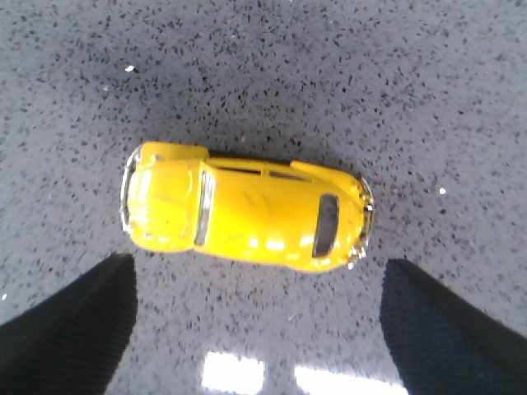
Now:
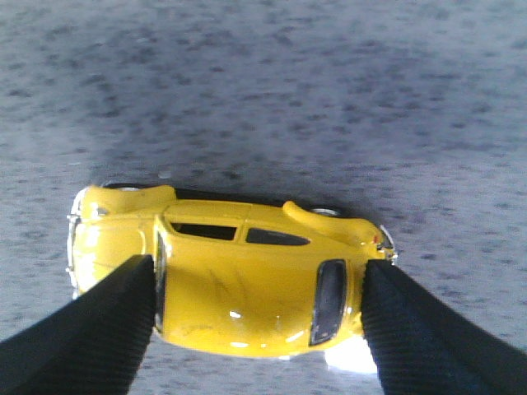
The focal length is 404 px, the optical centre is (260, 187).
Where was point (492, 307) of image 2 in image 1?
[493, 256]
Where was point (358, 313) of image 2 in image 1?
moved
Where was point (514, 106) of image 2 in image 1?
[510, 103]
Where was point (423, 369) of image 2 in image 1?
on the gripper
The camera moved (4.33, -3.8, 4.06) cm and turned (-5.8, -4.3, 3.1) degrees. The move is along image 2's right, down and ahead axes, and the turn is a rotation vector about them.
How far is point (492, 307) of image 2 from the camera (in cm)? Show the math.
Same point in image 1: (493, 256)
Lens distortion: small
Without the rotation = (493, 256) rotated by (5.8, 4.3, -3.1) degrees = (535, 203)
Disparity in y = 203 - 307 = -104 px
Pixels from centre = 203 - 187 = 16 px
Depth = (focal length · move down - pixels from centre · move ahead) / disparity = (404 · (-3.8) - 16 · 4.06) / (-104) = (-1535.2 - 64.96) / (-104) = -1600.16 / (-104) = 15.4 cm
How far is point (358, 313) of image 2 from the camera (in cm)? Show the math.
Same point in image 1: it moved, so can't triangulate
Depth by eye ≈ 11.8 cm
